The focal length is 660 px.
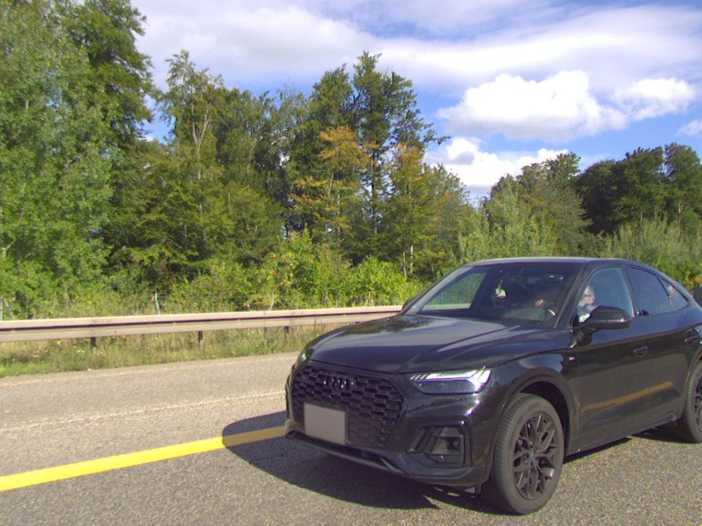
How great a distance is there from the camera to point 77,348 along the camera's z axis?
33.1 ft

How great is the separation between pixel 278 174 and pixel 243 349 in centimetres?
6583

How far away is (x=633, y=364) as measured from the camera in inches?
200

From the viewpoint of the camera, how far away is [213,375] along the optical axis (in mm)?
9127

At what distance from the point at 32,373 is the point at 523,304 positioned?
6.96 metres

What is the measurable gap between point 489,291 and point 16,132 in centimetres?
1841

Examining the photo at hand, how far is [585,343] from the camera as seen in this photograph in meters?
4.62

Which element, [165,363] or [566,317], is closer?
[566,317]

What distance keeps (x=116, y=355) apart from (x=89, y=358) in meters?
0.56

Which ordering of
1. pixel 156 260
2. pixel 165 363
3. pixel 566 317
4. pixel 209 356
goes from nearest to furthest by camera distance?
pixel 566 317 < pixel 165 363 < pixel 209 356 < pixel 156 260

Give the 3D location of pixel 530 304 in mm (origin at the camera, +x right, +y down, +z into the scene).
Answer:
(1675, 381, 6337)

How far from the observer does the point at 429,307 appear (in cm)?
591

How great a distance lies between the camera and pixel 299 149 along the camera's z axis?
75464 millimetres

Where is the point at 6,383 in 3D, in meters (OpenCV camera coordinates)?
(-4.42, 1.49, 8.18)

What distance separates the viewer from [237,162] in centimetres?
7317

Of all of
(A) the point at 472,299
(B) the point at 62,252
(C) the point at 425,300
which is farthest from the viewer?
(B) the point at 62,252

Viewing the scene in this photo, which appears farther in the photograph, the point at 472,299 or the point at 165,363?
the point at 165,363

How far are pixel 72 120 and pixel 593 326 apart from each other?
19.9 metres

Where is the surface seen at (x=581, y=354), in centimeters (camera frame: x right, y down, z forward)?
(156, 60, 462)

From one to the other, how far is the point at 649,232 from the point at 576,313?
60.1 meters

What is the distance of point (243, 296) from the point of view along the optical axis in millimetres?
25986

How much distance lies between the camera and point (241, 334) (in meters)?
12.2

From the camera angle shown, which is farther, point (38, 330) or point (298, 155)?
point (298, 155)
